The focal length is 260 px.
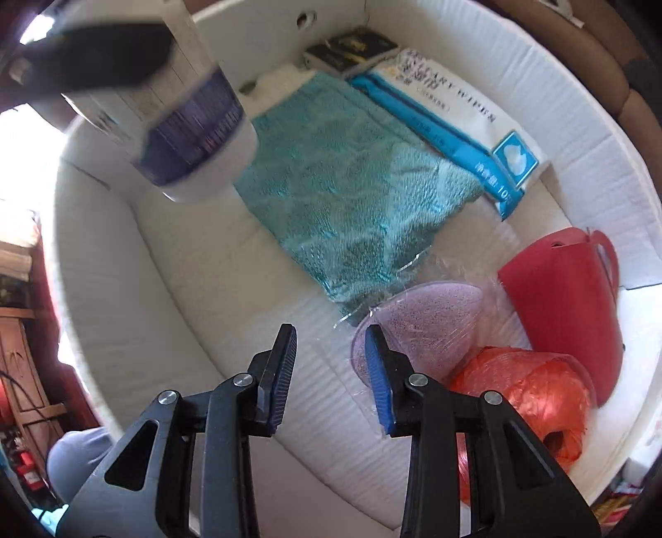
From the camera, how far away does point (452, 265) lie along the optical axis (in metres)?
0.157

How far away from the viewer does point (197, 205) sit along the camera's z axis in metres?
0.177

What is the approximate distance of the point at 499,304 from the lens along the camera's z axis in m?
0.147

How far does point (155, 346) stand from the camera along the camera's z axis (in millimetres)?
112

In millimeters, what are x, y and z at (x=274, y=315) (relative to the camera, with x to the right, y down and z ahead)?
(-35, 32, 160)

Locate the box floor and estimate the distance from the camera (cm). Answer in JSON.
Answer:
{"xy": [207, 290], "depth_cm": 16.6}

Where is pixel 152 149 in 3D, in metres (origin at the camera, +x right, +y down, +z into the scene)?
(-0.056, -0.037, 0.060)

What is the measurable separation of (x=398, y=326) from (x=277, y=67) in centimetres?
23.6

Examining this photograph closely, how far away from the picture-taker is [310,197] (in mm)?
158

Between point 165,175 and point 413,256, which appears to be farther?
point 413,256

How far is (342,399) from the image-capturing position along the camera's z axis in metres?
0.148

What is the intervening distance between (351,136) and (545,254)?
0.147m

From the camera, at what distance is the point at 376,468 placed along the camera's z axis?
0.135 m

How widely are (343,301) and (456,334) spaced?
7.0cm

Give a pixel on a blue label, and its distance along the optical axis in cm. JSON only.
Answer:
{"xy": [195, 124], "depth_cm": 6.2}

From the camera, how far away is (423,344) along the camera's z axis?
0.131 metres

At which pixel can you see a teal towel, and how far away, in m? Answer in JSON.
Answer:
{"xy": [351, 186], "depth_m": 0.159}

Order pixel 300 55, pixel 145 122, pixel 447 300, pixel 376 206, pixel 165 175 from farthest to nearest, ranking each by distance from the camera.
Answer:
pixel 300 55 > pixel 376 206 > pixel 447 300 > pixel 165 175 > pixel 145 122

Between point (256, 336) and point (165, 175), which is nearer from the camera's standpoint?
point (165, 175)

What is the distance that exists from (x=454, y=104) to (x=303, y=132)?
117 mm
